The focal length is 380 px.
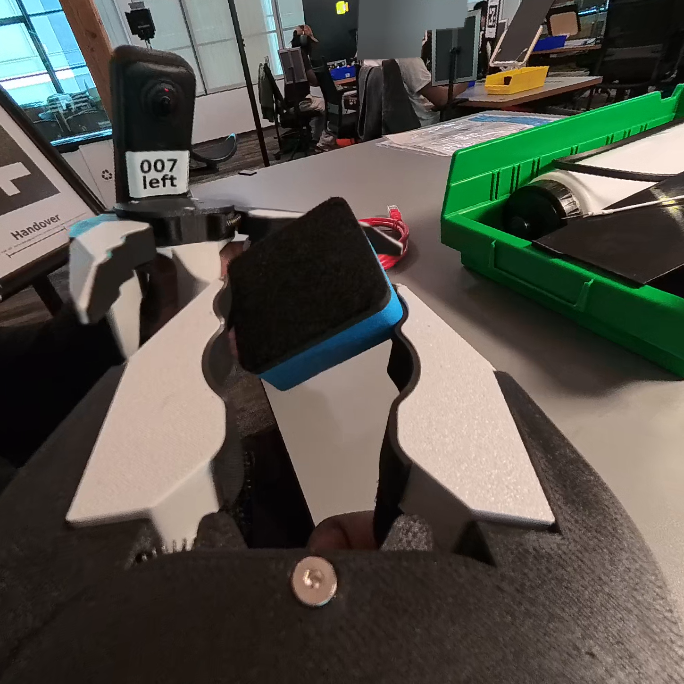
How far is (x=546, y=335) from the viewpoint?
0.280 metres

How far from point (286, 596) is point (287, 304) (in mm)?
76

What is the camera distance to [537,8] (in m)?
2.447

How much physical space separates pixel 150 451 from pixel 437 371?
2.58 inches

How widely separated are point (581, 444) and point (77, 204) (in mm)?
710

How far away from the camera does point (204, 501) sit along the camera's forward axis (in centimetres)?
6.9

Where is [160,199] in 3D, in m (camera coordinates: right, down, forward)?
(-0.122, -0.095, 0.237)

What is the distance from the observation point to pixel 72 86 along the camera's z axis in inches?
170.49

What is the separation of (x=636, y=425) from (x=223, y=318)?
22.3cm

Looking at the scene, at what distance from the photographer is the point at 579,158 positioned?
34.4 centimetres

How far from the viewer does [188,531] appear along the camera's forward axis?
0.068m

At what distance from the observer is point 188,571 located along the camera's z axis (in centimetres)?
5.2

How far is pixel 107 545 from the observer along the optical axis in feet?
0.187

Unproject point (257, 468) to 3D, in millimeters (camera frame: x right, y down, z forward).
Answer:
(-96, 136, 419)

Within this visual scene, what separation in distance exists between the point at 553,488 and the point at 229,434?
0.060 m

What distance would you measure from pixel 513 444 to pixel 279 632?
5.4cm

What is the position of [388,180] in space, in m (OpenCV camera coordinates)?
(0.073, -0.266, 0.611)

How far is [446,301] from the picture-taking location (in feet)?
1.072
